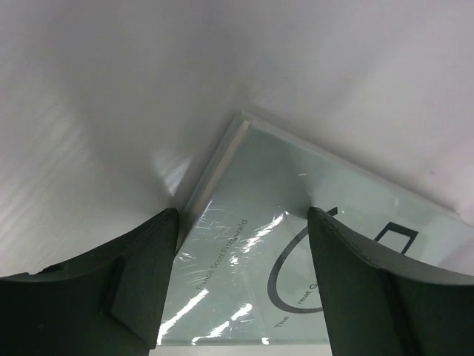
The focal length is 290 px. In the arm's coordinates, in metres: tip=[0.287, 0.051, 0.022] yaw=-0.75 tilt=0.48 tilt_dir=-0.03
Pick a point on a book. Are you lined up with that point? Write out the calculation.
Book: at (244, 283)
Spot straight below the gripper: (242, 215)
Gap right in the image ≈ 0.000 m
Gap up in the image ≈ -0.052 m
Image right, in the arm's axes = (cos(yaw), sin(yaw)) = (cos(-0.75), sin(-0.75)) = (0.732, -0.682)
Image up, in the arm's axes = (-sin(yaw), cos(yaw)) = (0.682, 0.732)
Move = gap right × image right + gap up × image up = 0.000 × (0.732, -0.682) + (-0.052) × (0.682, 0.732) = (-0.035, -0.038) m
New position = tip + move = (0.287, 0.051) + (-0.035, -0.038) = (0.252, 0.013) m
Distance to move = √((-0.035)² + (-0.038)²) = 0.052 m
Lined up (within 0.02 m)? 0.052 ≥ 0.02, so no
